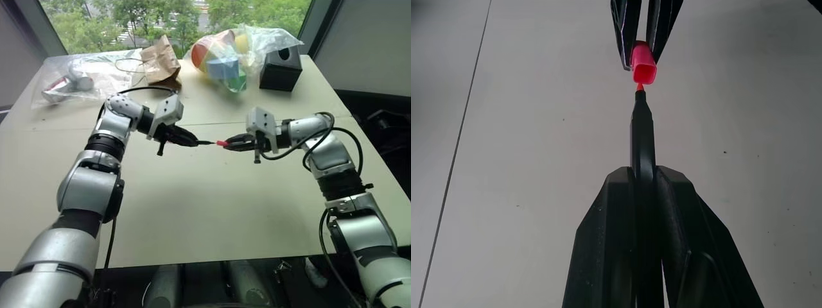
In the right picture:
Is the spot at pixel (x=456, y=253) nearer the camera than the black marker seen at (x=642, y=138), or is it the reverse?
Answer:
It looks like the black marker seen at (x=642, y=138) is nearer.
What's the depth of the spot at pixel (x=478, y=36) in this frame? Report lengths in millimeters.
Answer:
The spot at pixel (x=478, y=36) sits about 263 mm away.
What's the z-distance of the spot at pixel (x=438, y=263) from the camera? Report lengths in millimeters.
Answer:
The spot at pixel (x=438, y=263) sits about 158 mm away.
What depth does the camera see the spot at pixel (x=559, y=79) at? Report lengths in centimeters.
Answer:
Close to 23.1 cm.
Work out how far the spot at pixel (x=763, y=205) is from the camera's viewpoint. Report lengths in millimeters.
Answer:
Roughly 162 mm.
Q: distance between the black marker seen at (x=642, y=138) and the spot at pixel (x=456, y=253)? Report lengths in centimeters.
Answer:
Best guess: 14.5 cm.
